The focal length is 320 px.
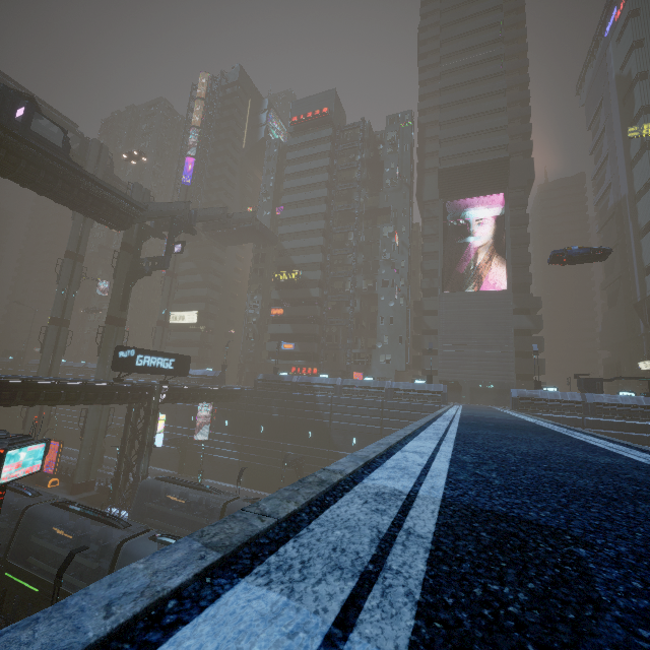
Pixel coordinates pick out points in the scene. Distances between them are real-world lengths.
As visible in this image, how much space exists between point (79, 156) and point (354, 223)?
40657mm

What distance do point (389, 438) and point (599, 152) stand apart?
292 feet

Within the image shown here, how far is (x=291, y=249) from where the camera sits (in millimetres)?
56812

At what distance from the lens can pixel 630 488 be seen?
133 inches

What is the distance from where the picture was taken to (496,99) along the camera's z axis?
46406 mm

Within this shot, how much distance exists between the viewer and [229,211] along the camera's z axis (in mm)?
71875

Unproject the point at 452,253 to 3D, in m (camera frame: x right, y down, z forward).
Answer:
(25.88, -14.54, 66.00)

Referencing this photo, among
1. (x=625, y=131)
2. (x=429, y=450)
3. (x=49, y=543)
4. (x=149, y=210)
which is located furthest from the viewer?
(x=625, y=131)

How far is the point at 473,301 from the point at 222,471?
40.5m

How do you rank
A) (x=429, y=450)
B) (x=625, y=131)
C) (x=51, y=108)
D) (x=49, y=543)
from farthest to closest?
(x=625, y=131), (x=51, y=108), (x=49, y=543), (x=429, y=450)

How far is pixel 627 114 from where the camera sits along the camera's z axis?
53.3m

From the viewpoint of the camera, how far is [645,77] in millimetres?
49969

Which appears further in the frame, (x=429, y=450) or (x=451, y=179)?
(x=451, y=179)

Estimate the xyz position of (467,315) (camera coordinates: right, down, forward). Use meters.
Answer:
(19.62, -1.33, 44.69)

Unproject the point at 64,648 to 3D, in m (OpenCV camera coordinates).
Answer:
(-0.74, 0.92, 0.92)

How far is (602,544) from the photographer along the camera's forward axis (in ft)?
6.35

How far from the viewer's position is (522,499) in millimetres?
2725

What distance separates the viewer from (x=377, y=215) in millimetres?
56438

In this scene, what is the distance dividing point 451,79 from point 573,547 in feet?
210

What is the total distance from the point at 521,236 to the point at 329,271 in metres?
28.8

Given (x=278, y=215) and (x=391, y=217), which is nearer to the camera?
(x=391, y=217)

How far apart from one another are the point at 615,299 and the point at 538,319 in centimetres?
2870
